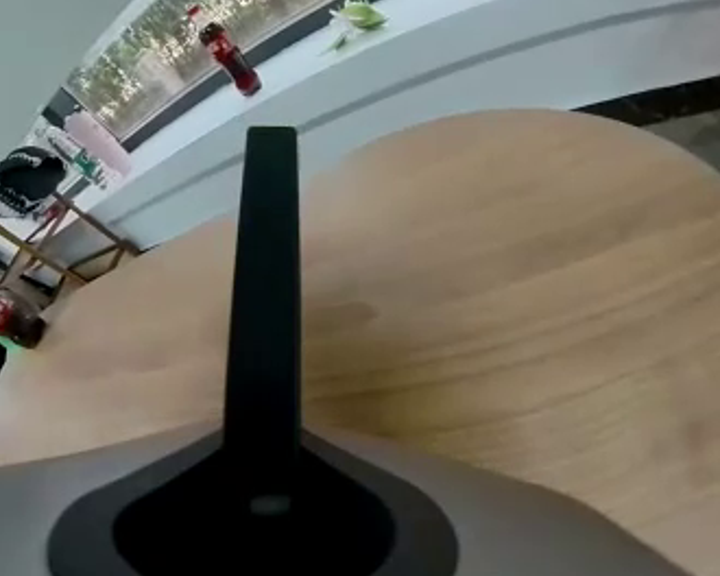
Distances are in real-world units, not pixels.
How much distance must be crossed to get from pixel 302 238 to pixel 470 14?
0.573 meters

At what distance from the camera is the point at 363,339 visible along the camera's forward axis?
7.30 inches

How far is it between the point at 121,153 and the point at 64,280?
95.7 cm

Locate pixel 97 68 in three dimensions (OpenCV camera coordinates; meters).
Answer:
(-0.912, -0.811, 0.797)

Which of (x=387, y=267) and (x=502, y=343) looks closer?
(x=502, y=343)

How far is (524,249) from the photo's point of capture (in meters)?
0.175

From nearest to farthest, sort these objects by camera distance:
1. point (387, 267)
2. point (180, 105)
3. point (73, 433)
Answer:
point (387, 267) < point (73, 433) < point (180, 105)

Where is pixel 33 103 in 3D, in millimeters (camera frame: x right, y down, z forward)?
(-1117, -663, 695)

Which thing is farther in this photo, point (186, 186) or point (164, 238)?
point (164, 238)

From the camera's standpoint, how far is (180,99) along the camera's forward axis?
885mm

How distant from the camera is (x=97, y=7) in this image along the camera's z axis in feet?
1.669

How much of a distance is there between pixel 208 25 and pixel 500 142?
70.0 centimetres

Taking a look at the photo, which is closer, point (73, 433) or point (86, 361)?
point (73, 433)

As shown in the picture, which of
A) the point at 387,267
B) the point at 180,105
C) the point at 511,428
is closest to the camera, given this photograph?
the point at 511,428

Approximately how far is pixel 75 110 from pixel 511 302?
146.3cm

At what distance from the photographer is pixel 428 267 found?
19.2 centimetres

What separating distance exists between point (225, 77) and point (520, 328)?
1.072 metres

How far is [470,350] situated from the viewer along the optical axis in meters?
0.161

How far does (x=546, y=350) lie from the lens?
0.148m

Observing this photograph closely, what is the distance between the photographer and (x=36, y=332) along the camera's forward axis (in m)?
0.382

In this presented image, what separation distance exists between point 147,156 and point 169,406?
3.299 feet

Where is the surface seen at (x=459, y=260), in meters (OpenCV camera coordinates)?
(0.055, -0.015, 0.187)

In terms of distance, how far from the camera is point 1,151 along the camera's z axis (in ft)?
2.736
